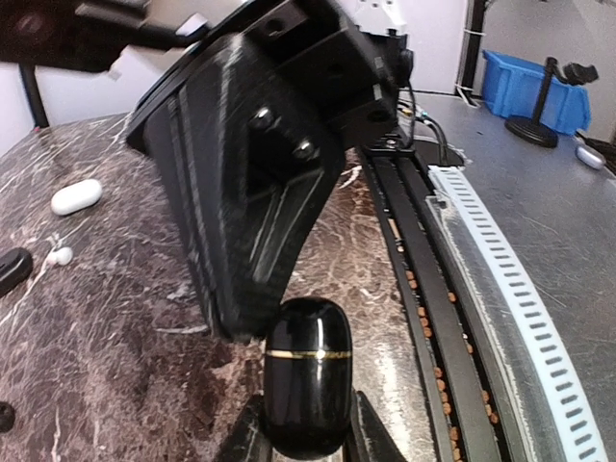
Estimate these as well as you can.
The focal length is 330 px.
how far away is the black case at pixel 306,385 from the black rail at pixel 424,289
Looks like 20.3 cm.

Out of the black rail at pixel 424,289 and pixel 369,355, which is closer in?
Pixel 369,355, I think.

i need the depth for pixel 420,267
Around 26.2 cm.

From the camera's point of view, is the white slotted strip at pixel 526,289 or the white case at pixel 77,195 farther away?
The white case lies farther out.

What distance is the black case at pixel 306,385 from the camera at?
Estimated at 6.6 cm.

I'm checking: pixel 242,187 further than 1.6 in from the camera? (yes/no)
yes

